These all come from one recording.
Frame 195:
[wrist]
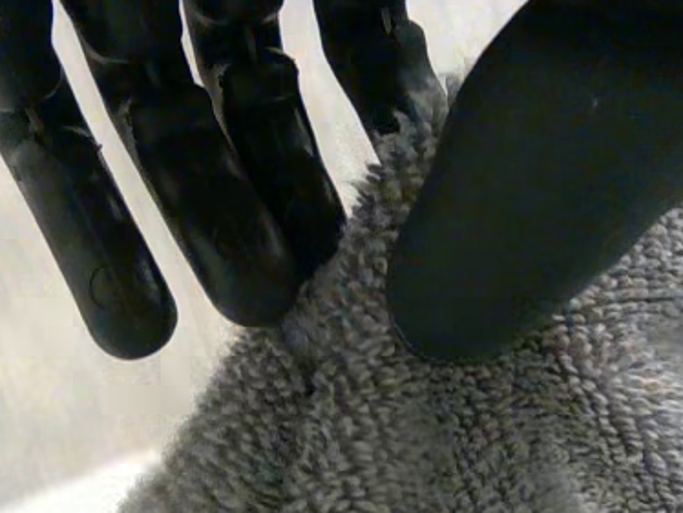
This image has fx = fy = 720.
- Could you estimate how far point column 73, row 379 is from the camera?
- 0.629 meters
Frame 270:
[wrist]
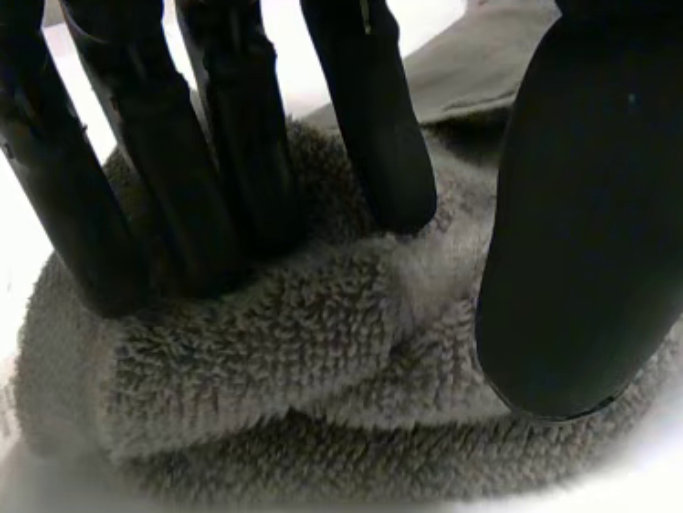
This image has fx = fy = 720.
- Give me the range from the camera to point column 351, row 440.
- 0.174 meters
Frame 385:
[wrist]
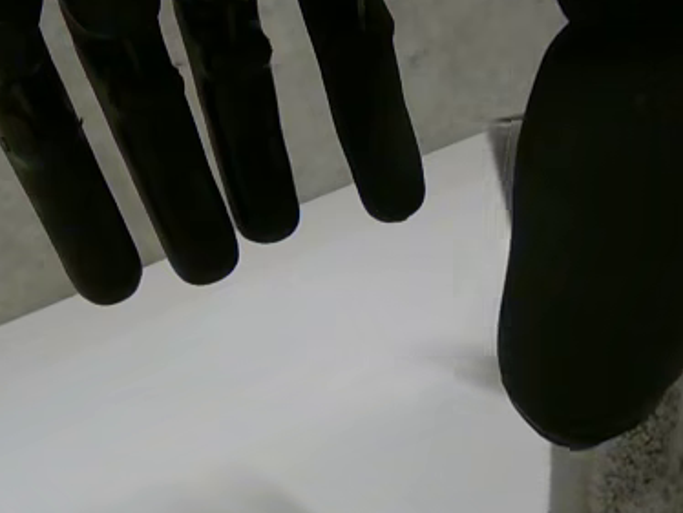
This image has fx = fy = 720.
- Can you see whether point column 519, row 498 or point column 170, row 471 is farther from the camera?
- Point column 170, row 471
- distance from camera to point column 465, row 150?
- 0.836 meters
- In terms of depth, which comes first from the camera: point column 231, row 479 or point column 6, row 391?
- Point column 231, row 479
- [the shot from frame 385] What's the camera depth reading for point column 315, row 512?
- 0.266 meters
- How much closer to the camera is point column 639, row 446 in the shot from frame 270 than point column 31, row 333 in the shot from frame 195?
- 0.436 meters
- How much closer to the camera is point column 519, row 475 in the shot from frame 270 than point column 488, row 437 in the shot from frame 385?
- 0.116 meters
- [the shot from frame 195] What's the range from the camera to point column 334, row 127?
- 0.733 meters
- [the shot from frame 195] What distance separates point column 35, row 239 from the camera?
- 0.615 meters
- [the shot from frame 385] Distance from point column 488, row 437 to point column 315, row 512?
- 0.077 meters
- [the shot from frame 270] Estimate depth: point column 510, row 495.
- 0.169 meters
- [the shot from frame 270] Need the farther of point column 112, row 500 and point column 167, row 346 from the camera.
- Point column 112, row 500
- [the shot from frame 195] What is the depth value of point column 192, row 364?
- 0.675 meters
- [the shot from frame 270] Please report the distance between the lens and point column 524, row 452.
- 0.173 meters
